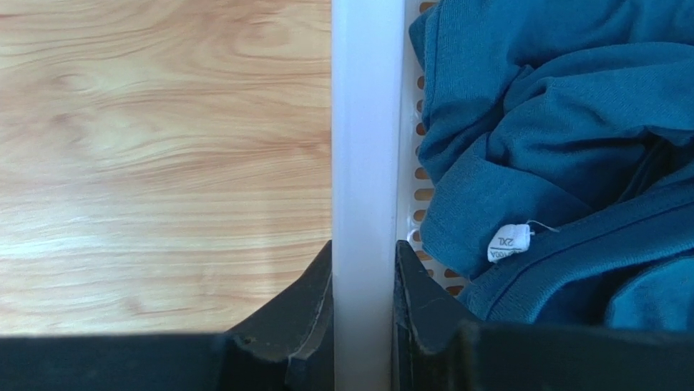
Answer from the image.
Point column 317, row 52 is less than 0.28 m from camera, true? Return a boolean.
true
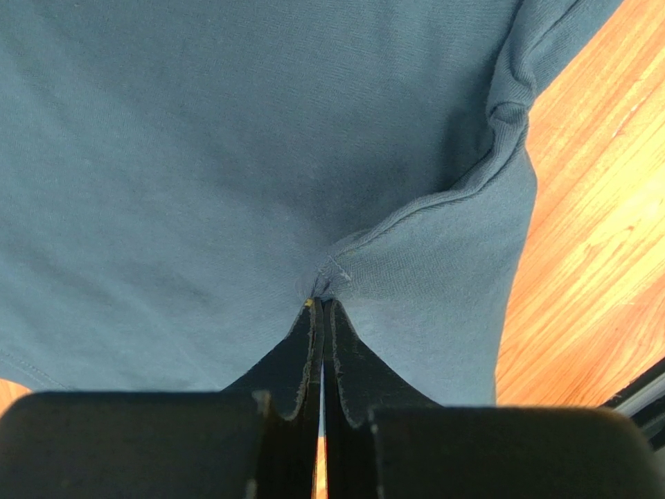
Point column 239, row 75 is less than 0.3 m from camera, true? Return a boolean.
true
